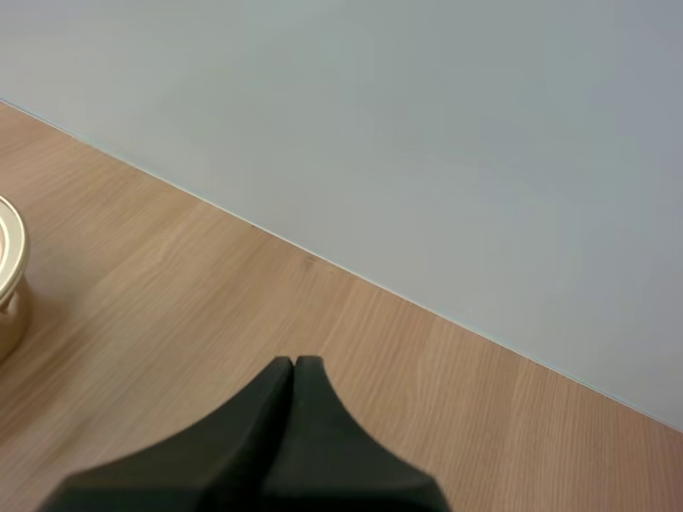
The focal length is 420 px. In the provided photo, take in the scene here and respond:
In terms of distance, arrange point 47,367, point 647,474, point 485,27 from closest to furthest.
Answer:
point 485,27 < point 47,367 < point 647,474

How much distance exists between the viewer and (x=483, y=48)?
0.225 metres

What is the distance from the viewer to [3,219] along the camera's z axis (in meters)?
0.286

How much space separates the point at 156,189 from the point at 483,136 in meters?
0.328

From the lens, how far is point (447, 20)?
0.735 feet

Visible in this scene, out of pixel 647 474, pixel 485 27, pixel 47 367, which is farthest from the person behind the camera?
pixel 647 474

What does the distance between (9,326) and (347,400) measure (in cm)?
24.0

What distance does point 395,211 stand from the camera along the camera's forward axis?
32.6 centimetres

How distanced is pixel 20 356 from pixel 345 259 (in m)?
0.262

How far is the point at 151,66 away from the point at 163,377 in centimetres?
25.2

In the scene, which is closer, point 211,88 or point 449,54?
point 449,54

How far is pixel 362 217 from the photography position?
34.6 centimetres

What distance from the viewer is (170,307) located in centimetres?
34.1

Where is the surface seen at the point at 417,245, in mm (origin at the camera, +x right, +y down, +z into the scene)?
(60, -12, 339)

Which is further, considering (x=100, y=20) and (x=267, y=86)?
(x=100, y=20)

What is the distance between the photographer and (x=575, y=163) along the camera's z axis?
0.797 feet

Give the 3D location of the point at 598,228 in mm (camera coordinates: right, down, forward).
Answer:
(163, -20, 263)

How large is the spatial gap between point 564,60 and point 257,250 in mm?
285

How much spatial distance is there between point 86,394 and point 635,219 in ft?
1.237

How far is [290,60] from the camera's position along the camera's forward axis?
281 mm

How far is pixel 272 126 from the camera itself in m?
0.325

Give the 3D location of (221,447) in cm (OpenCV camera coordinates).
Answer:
(-1.9, 2.9, 6.3)
